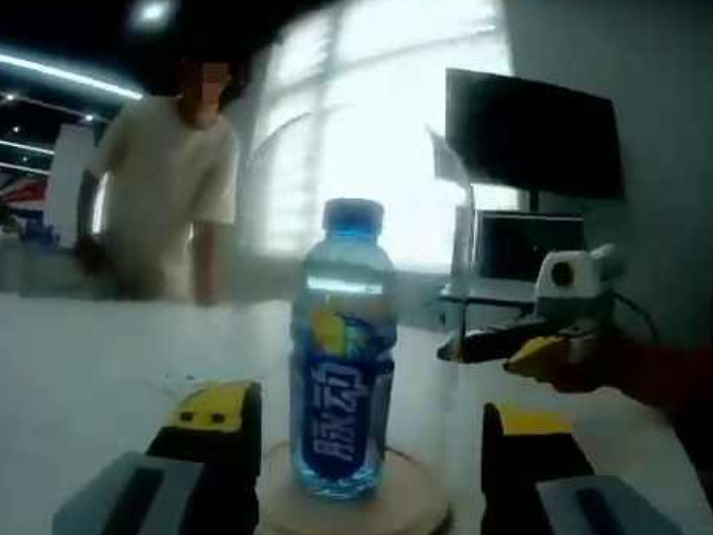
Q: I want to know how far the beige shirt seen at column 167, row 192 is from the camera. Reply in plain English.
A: Roughly 94.2 cm.
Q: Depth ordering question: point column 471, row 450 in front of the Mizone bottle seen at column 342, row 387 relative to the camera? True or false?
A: False.
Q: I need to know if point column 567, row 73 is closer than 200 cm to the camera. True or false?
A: True.
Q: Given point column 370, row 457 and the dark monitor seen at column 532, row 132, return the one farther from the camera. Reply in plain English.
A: The dark monitor seen at column 532, row 132 is further away.
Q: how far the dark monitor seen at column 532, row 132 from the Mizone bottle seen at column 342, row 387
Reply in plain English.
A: ~100.1 cm
